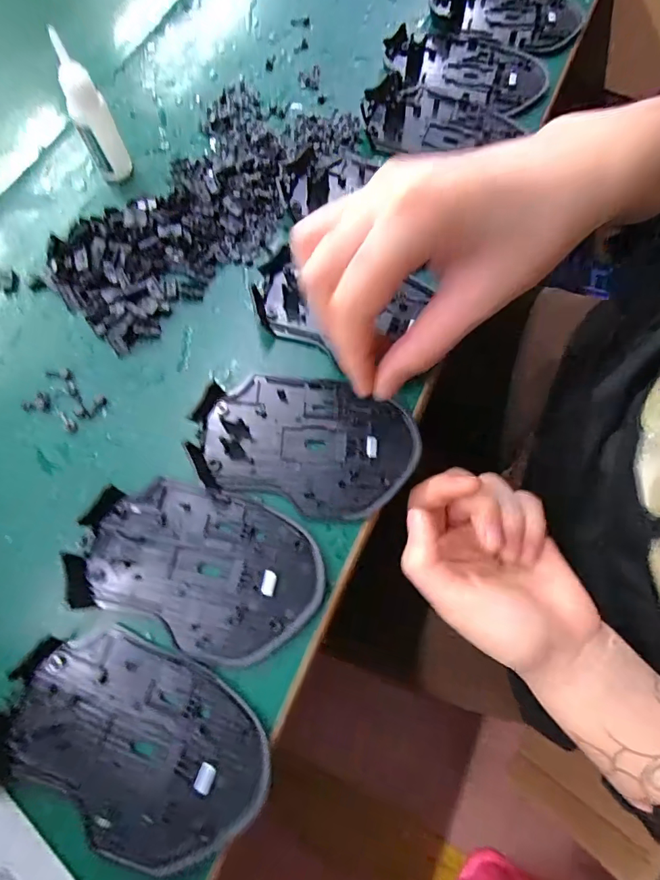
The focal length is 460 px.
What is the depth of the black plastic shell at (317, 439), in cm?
23.9
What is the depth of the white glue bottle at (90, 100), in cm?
26.7
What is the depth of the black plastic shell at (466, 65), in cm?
33.1
